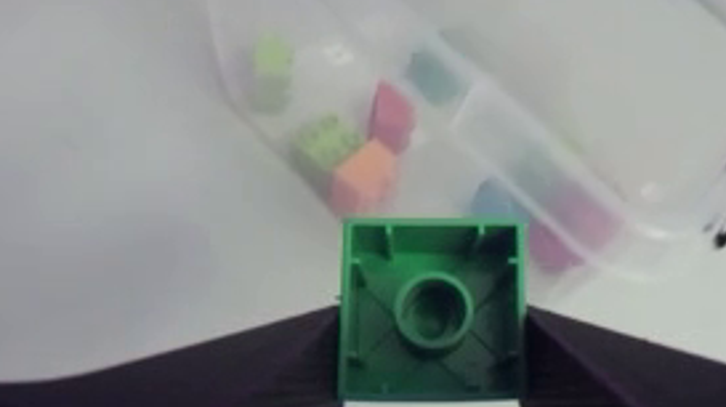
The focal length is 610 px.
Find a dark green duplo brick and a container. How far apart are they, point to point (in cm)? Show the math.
Dark green duplo brick: pixel (421, 285), depth ≈ 9.9 cm
Container: pixel (503, 43), depth ≈ 37.0 cm
Offset across the image ≈ 10.2 cm
Depth offset = 37.0 - 9.9 = 27.1 cm
Straight-line distance = √(offset across the image² + depth offset²) = √(10.2² + 27.1²) = 29.0 cm
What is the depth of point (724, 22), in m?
0.266
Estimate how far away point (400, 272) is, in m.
0.107
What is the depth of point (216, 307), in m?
0.281
